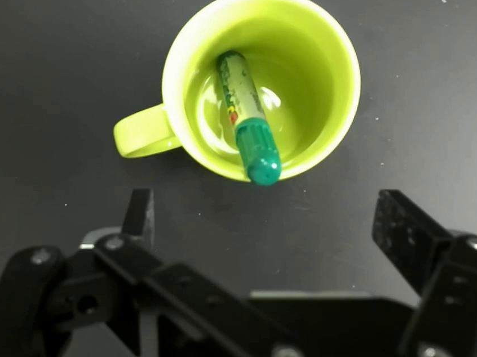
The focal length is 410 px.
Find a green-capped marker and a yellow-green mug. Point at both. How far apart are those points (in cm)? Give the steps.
Green-capped marker: pixel (252, 132), depth ≈ 18.1 cm
Yellow-green mug: pixel (268, 23), depth ≈ 20.6 cm
Offset in the image plane ≈ 5.7 cm
Depth offset = 20.6 - 18.1 = 2.5 cm
Straight-line distance = sqrt(offset in the image plane^2 + depth offset^2) = sqrt(5.7^2 + 2.5^2) = 6.2 cm
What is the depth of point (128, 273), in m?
0.10
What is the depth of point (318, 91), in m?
0.22
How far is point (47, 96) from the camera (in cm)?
29.5
